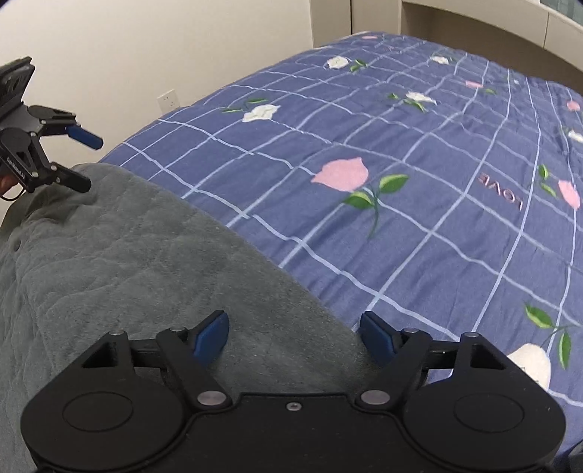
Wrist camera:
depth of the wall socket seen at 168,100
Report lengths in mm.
The wall socket seen at 168,100 sits about 984 millimeters away.
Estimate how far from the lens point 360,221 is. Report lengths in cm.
It's roughly 20.6 centimeters from the lens.
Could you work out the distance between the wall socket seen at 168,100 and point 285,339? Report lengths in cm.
About 116.9 centimeters, straight-line.
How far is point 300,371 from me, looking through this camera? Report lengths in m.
0.123 meters, roughly.
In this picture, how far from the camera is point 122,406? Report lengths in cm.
It's roughly 4.4 centimeters from the lens.
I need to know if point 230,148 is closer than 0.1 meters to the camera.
No
